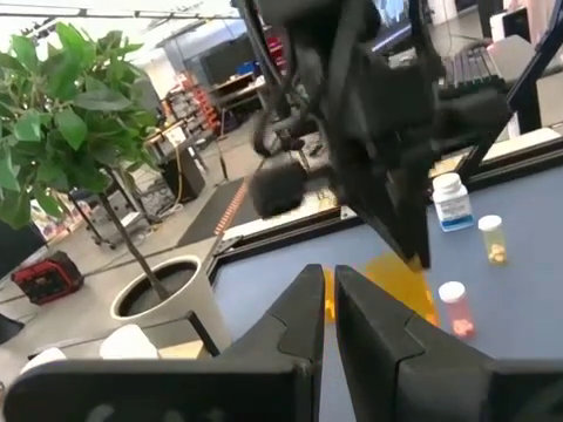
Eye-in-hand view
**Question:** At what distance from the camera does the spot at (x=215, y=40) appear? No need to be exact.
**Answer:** 4.9 metres

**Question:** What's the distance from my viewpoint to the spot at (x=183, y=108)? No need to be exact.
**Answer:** 5.2 metres

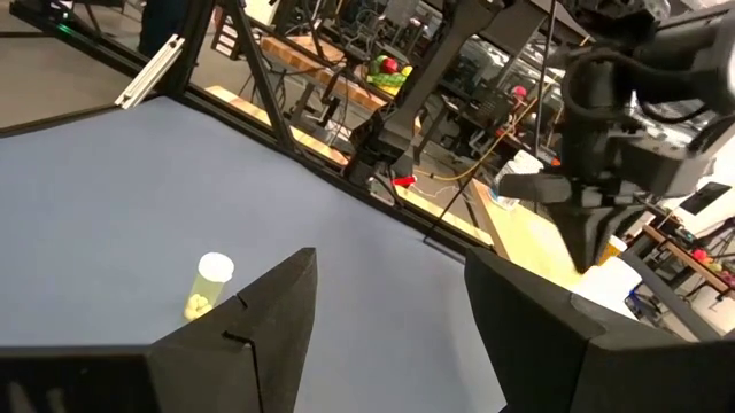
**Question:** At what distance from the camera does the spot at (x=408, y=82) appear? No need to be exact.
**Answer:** 0.6 metres

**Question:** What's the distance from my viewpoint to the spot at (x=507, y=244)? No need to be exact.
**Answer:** 0.4 metres

